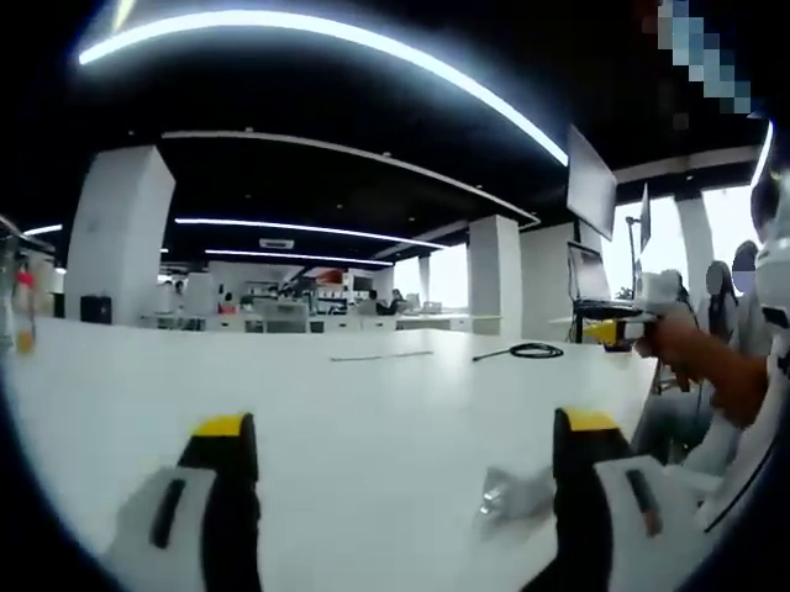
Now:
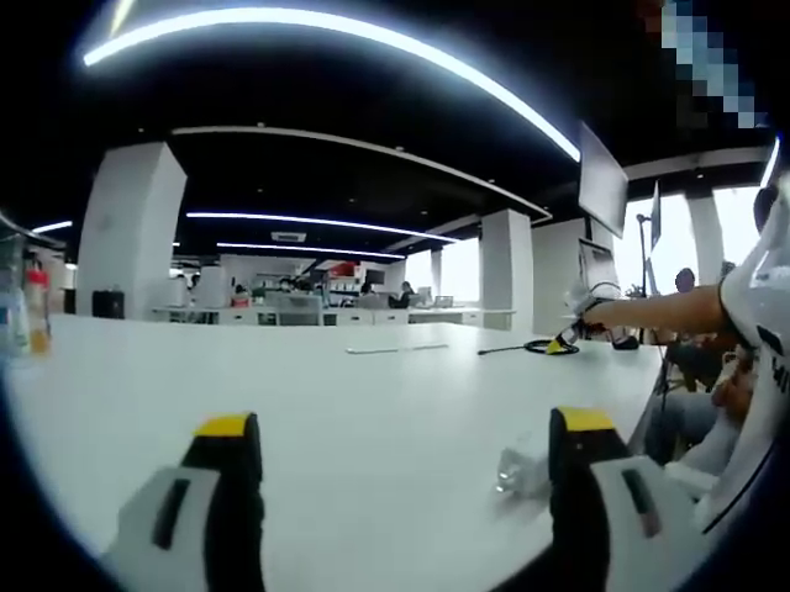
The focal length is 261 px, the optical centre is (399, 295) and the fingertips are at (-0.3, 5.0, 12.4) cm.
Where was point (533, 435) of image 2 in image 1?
[522, 450]
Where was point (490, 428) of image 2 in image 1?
[481, 439]
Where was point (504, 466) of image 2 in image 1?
[489, 486]
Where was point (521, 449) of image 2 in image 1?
[508, 467]
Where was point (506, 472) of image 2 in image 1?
[492, 493]
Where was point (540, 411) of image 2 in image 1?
[531, 419]
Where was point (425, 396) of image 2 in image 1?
[409, 405]
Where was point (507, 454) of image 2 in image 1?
[493, 472]
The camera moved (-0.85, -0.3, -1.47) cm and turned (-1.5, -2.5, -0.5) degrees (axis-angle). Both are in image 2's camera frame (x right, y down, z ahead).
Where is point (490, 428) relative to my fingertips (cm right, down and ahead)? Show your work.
Match in image 1: (481, 439)
Lens distortion: too large to triangulate
Depth by eye ≈ 23.8 cm
Right of the camera ≈ 9.6 cm
Down from the camera ≈ 14.2 cm
Offset = (right, down, depth) - fingertips = (9.6, 14.2, 23.8) - (-0.3, 5.0, 12.4) = (9.9, 9.2, 11.4) cm
Between the fingers? no
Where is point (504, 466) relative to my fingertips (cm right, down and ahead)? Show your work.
Match in image 1: (489, 486)
Lens distortion: too large to triangulate
Depth by eye ≈ 13.9 cm
Right of the camera ≈ 7.1 cm
Down from the camera ≈ 11.8 cm
Offset = (right, down, depth) - fingertips = (7.1, 11.8, 13.9) - (-0.3, 5.0, 12.4) = (7.4, 6.8, 1.5) cm
Between the fingers? no
